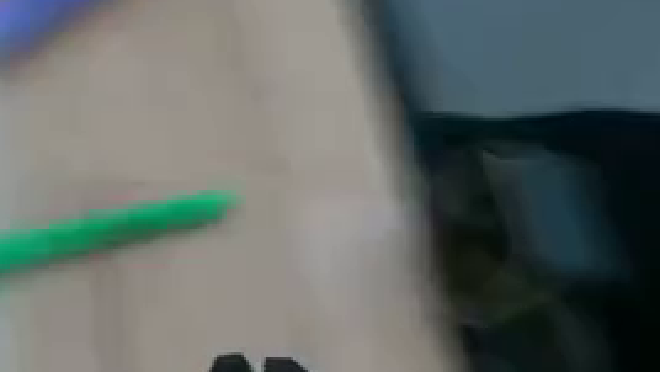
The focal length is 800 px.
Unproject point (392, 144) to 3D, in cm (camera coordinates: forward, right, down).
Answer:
(30.1, 2.1, -1.5)

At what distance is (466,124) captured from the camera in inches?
12.58

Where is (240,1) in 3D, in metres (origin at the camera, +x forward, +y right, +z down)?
(0.311, -0.035, -0.071)

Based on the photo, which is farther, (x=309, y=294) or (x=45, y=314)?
(x=309, y=294)

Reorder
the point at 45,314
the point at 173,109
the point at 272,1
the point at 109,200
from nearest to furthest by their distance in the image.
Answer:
the point at 45,314
the point at 109,200
the point at 173,109
the point at 272,1

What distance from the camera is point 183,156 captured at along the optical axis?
0.267m

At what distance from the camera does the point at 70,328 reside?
22.3 cm

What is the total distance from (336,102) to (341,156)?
0.023 m

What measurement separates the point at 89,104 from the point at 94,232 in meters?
0.052

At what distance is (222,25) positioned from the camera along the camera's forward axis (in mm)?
302

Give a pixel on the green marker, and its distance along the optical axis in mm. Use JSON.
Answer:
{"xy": [8, 257], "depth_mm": 221}

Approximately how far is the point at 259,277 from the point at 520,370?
8.7 cm

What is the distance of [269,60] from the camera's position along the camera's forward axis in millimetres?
301

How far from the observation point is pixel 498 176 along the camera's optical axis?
24.8cm

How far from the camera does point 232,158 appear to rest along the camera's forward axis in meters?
0.273

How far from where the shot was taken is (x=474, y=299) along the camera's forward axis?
264mm

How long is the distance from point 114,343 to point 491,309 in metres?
0.117
